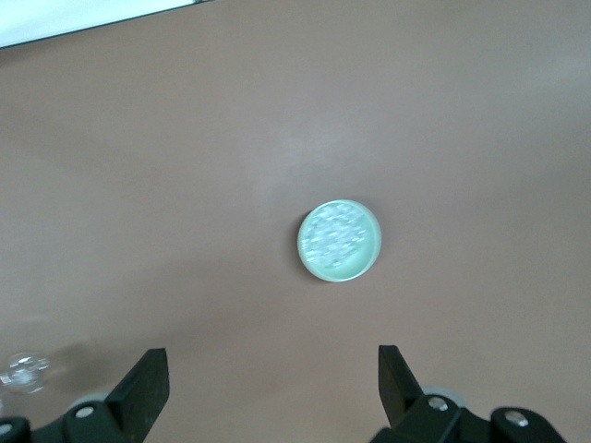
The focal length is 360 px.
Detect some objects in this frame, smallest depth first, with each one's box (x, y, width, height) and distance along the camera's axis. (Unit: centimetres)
- clear plastic piece: [0, 353, 50, 40], 58.9 cm
- mint green bowl: [297, 199, 84, 83], 62.3 cm

